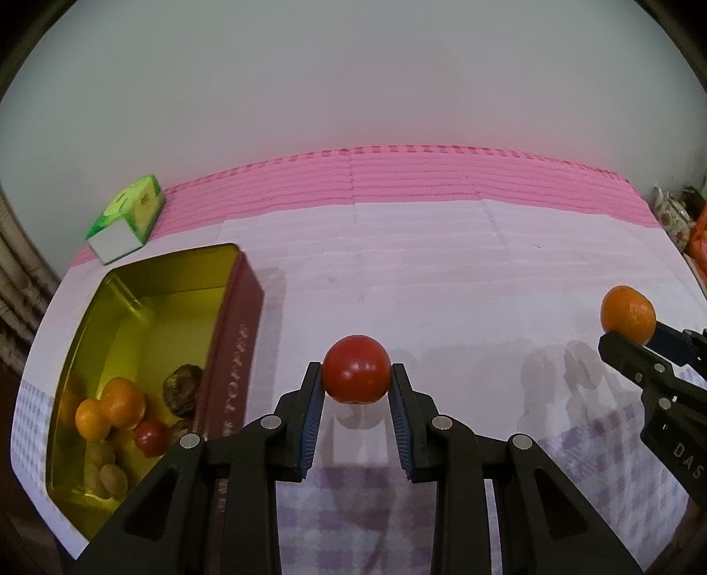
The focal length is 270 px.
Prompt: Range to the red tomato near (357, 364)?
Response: Depth: 103 millimeters.

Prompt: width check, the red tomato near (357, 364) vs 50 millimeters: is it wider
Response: No.

